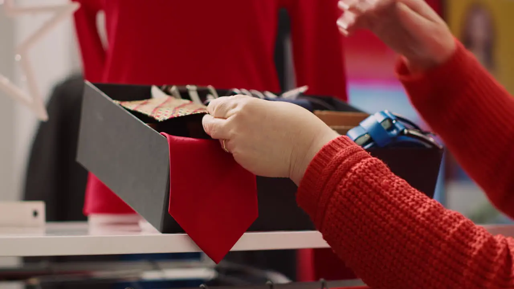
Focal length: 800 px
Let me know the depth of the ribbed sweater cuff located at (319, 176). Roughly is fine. Maybe 30 inches.
